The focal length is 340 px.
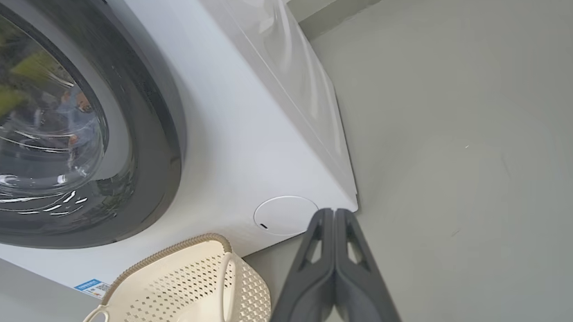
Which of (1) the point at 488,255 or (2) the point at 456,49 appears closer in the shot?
(1) the point at 488,255

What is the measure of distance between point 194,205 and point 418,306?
14.10 inches

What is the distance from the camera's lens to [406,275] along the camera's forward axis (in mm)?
483

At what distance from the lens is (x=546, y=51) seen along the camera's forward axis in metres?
0.560

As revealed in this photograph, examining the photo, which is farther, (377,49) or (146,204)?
(377,49)

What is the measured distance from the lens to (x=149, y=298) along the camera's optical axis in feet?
2.087

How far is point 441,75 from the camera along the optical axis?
0.670 meters

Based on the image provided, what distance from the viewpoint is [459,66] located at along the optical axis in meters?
0.658

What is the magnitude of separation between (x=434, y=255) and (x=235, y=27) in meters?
0.407

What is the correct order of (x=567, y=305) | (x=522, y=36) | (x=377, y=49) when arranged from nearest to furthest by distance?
(x=567, y=305) < (x=522, y=36) < (x=377, y=49)

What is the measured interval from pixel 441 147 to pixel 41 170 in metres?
0.597

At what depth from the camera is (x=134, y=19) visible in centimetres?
35.0

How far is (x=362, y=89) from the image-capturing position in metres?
0.786

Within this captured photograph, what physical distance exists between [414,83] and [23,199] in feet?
2.251

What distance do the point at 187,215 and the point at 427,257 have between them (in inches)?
14.73

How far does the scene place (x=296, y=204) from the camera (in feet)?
1.797

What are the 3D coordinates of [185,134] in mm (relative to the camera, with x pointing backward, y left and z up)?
(-432, 122, 33)

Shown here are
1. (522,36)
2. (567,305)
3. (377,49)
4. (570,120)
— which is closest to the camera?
(567,305)

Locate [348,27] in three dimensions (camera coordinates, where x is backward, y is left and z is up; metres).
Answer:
(-0.988, -0.185, 0.396)

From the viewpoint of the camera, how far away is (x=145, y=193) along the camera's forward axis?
0.446m

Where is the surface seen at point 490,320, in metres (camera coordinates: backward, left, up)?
(-0.391, -0.251, -0.198)

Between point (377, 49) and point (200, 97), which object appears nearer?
point (200, 97)

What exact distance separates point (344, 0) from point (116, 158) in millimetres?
802
